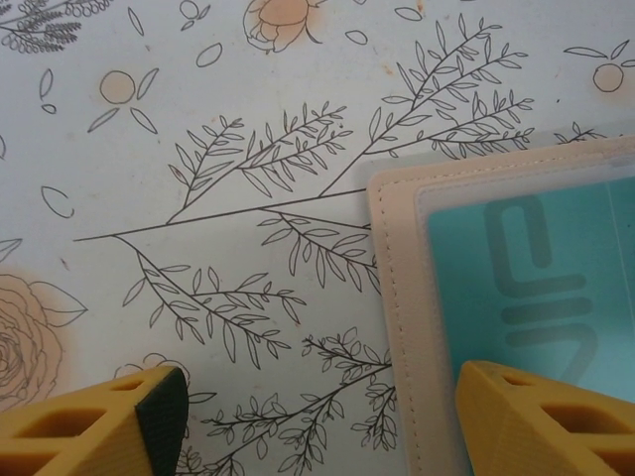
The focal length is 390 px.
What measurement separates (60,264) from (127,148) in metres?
0.04

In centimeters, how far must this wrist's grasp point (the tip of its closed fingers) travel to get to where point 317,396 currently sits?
0.9

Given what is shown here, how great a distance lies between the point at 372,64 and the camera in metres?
0.10

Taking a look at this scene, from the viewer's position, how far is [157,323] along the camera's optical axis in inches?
3.94

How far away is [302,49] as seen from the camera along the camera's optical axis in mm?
105

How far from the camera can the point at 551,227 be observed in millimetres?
96

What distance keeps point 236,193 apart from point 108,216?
0.111 ft

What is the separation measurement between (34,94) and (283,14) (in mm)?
70

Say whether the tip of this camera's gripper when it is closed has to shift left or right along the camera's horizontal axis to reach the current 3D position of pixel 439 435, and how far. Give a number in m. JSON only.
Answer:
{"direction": "right", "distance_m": 0.030}

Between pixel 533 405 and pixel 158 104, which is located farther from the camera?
pixel 158 104

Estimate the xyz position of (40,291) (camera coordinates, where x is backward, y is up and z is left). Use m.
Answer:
(-0.100, -0.014, 0.071)

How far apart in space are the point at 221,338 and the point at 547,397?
0.07 meters

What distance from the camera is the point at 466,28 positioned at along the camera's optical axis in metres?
0.11

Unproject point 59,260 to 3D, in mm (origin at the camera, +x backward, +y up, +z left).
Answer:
(-100, -6, 66)

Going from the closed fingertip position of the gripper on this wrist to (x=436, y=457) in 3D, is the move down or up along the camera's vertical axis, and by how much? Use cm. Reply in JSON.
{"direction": "down", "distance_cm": 2.1}

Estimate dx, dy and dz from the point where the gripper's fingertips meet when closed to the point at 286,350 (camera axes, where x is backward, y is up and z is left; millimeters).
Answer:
(-7, 6, 9)

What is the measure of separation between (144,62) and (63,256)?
5.5 cm

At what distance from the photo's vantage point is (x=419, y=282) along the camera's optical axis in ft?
0.33

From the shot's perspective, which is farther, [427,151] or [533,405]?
[427,151]

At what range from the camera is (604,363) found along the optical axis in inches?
3.68

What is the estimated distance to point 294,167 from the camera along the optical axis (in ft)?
0.34

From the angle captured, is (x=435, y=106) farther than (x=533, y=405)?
Yes

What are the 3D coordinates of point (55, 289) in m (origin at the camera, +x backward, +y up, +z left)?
(-0.100, -0.013, 0.067)

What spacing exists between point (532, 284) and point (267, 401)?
0.07 metres

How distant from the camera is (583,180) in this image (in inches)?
3.90
